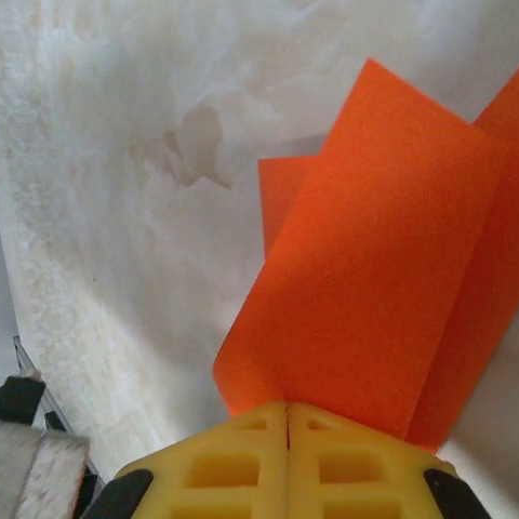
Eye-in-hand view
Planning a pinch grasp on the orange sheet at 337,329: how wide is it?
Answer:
~34 mm.
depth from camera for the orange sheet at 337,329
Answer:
~82 mm.
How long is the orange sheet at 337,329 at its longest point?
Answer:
~60 mm.
